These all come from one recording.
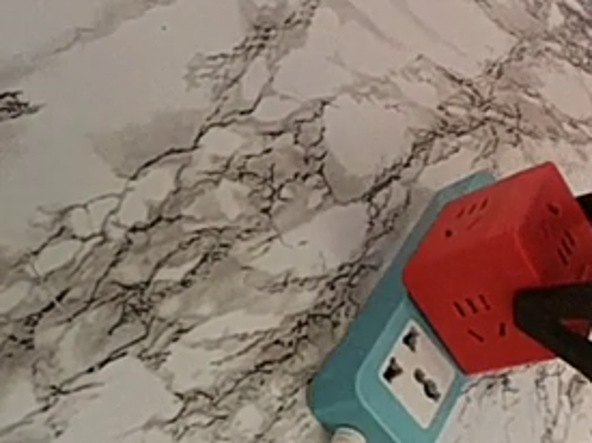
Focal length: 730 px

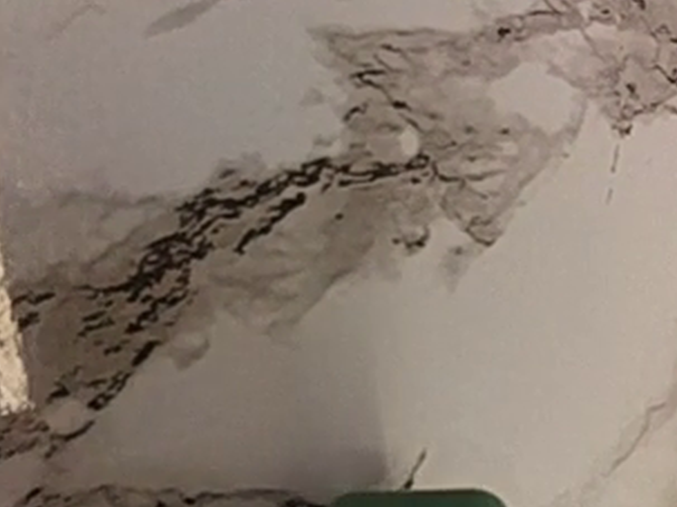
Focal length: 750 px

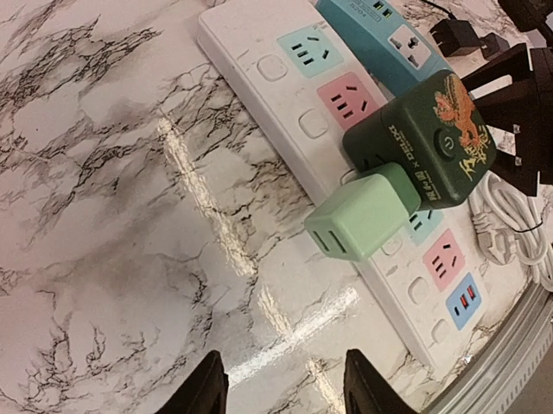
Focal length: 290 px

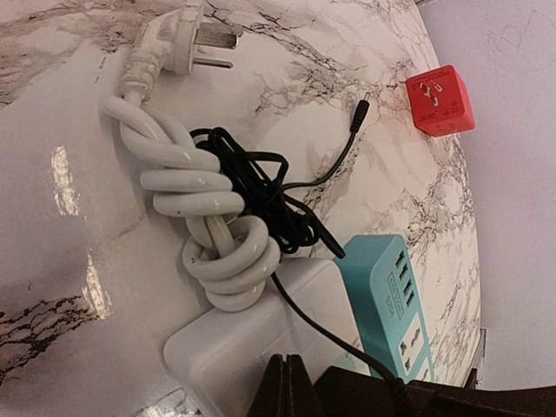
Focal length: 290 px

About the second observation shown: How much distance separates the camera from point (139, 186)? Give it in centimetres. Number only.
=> 9.8
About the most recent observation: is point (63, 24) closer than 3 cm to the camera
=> Nope
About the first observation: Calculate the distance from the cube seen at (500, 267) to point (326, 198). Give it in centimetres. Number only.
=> 9.8
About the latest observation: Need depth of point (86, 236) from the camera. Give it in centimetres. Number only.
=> 8.5
